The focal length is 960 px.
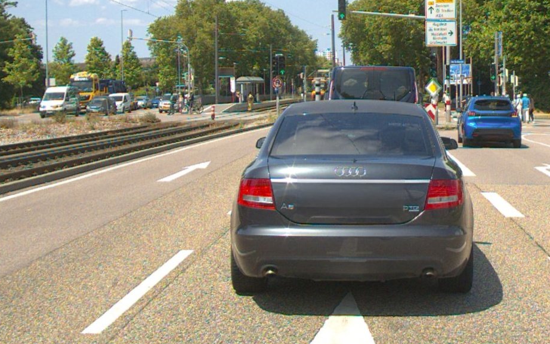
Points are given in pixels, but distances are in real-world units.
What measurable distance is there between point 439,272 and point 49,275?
11.4 ft

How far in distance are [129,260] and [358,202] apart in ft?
10.1

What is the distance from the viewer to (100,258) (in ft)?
30.3

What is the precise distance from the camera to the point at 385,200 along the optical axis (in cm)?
653

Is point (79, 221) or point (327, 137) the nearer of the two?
point (327, 137)

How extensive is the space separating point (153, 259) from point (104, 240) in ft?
4.57

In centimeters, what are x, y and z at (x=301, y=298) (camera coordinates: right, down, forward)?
(19, 83, 677)

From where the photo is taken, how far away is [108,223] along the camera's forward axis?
38.3ft

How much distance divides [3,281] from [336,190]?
3166 millimetres

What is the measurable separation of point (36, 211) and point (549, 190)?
25.4 feet

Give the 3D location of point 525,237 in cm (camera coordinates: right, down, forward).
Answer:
(268, 69, 1020)

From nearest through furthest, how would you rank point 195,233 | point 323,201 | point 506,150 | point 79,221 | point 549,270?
point 323,201, point 549,270, point 195,233, point 79,221, point 506,150

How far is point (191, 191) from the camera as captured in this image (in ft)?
50.1

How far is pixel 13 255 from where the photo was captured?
9.55 meters

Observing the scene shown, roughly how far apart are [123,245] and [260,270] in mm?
3458

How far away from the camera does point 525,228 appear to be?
35.5 ft

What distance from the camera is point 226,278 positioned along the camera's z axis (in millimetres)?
8176

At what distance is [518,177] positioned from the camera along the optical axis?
17.3m

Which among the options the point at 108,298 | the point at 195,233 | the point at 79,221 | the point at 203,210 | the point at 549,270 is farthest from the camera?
the point at 203,210

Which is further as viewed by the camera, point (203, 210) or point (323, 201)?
point (203, 210)

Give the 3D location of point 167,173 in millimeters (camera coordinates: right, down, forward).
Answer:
(-2030, 16, 18845)

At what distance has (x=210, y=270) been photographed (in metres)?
8.45

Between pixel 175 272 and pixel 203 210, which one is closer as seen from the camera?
pixel 175 272
